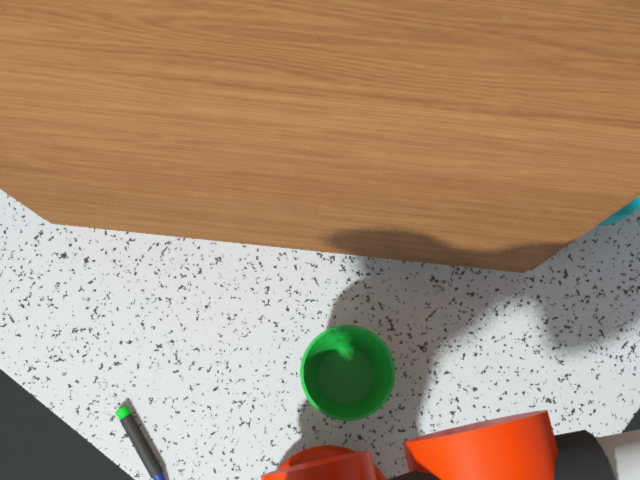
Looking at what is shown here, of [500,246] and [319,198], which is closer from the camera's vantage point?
[319,198]

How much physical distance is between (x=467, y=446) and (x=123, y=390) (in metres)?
0.461

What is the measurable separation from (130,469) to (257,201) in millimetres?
334

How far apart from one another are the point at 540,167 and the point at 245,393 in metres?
0.462

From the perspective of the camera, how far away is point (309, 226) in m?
0.839

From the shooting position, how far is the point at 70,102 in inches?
21.60

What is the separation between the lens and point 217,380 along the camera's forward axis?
941 mm

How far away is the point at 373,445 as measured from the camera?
3.048 feet

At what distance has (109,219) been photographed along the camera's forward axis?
910 millimetres

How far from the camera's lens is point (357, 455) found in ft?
2.631

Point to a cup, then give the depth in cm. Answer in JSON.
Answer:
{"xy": [347, 372], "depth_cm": 93.8}

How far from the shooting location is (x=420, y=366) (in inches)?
37.11

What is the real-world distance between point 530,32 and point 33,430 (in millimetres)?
1320

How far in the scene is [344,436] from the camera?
931mm

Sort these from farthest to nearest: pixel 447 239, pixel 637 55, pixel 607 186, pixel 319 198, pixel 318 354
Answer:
pixel 318 354, pixel 447 239, pixel 319 198, pixel 607 186, pixel 637 55

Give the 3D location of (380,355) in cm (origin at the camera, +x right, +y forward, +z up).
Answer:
(5.7, 89.3, -10.9)

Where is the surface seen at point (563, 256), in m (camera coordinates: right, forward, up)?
(0.248, 0.962, -0.017)
